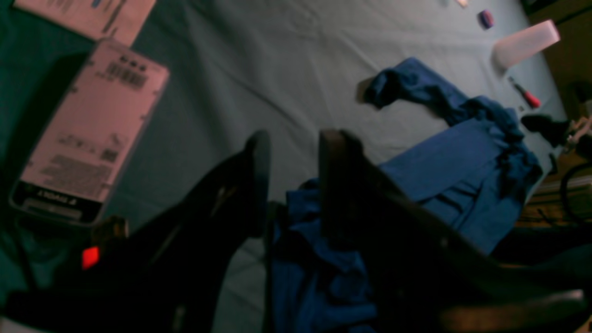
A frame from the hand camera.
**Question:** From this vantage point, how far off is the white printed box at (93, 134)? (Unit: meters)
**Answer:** Its depth is about 0.163 meters.

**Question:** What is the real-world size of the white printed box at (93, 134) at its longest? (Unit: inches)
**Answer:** 5.0 inches end to end.

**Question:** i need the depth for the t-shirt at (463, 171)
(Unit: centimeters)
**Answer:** It's about 42.8 centimeters away.

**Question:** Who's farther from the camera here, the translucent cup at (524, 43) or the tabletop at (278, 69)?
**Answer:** The more distant is the translucent cup.

